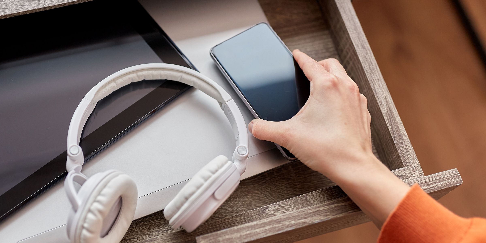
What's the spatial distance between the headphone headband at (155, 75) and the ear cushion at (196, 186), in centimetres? 14.4 centimetres
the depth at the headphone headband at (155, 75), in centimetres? It's roughly 36.3 centimetres from the lens.
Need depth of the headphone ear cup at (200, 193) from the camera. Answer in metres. 0.283 metres, roughly.
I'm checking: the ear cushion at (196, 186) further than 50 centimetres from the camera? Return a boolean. false
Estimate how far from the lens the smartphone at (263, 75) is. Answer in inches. I'd estimate 16.1 inches.
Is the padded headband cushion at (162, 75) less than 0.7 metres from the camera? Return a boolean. true
